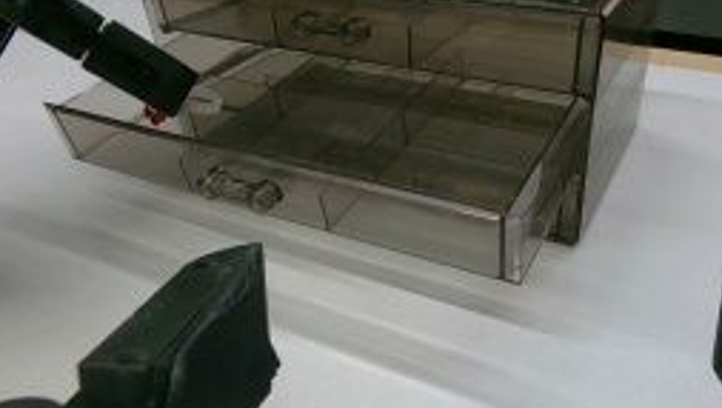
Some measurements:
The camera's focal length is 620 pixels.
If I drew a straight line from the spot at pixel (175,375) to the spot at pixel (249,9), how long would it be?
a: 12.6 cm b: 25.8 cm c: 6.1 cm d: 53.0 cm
b
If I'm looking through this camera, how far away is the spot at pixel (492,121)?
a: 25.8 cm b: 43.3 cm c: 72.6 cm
a
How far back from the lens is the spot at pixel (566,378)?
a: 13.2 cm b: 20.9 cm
b
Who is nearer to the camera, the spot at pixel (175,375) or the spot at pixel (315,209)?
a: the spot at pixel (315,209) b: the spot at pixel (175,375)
b
